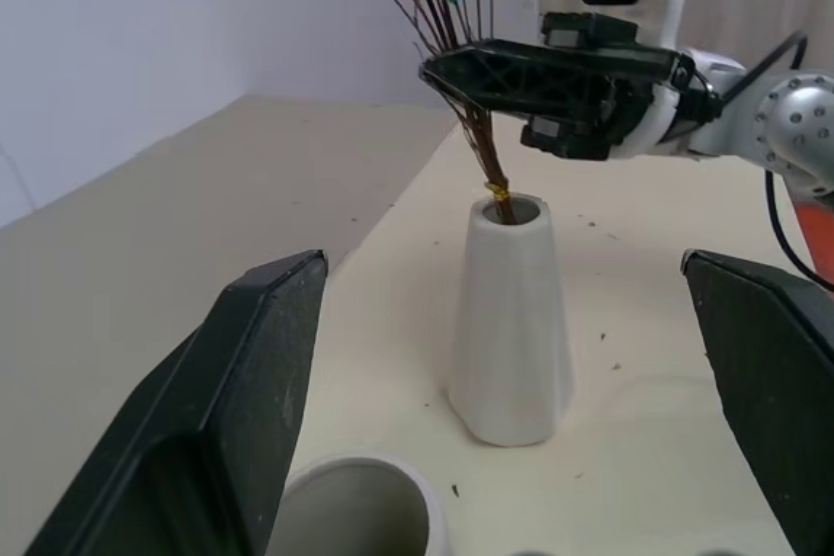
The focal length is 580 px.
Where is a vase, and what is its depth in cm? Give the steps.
Pixel: (512, 376)
Opposite edges: (458, 320), (564, 320)
Size in pixels = 564 − 458 = 106 px
True size ≈ 5.7 cm
Distance from the camera = focal length × true size / size in pixels = 580 × 5.7 / 106 = 31.2 cm
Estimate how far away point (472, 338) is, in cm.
30.8
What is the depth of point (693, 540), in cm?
28.0
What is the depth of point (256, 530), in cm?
7.0
